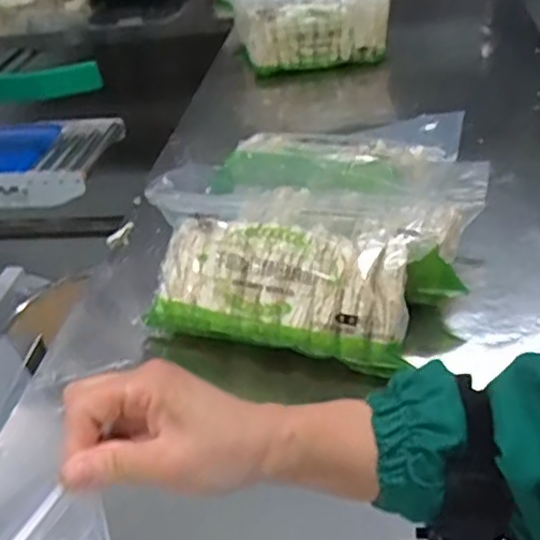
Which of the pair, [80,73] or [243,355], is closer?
[243,355]

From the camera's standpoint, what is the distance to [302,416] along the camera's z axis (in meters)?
0.370

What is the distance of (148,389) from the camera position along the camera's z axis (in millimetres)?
359

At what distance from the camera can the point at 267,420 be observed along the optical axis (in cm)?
36.6

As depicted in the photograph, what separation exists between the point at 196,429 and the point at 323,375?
0.512 meters

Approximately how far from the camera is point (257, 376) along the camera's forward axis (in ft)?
2.967

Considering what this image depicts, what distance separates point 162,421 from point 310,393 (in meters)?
0.532

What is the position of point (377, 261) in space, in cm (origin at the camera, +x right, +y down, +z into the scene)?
(11.8, -0.9, 76.9)

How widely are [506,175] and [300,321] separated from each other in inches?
21.51

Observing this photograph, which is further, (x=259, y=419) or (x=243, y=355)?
(x=243, y=355)

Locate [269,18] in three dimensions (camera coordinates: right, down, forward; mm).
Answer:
(-1, -561, 1562)

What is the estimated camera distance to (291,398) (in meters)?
0.894

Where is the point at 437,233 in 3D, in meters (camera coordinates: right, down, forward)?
(0.204, -0.045, 0.854)

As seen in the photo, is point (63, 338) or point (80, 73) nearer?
point (63, 338)

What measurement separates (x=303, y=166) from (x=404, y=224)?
201 mm

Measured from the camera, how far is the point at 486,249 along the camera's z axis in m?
0.968

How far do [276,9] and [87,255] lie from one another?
1.112m

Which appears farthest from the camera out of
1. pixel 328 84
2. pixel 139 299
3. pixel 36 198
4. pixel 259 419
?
pixel 328 84

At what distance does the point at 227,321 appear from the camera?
0.825m

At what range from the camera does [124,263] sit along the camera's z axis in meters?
1.059

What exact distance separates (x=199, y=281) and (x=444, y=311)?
30.6cm

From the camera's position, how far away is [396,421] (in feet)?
1.210

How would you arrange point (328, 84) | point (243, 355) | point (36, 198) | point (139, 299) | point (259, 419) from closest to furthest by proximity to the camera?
point (259, 419) < point (243, 355) < point (139, 299) < point (36, 198) < point (328, 84)
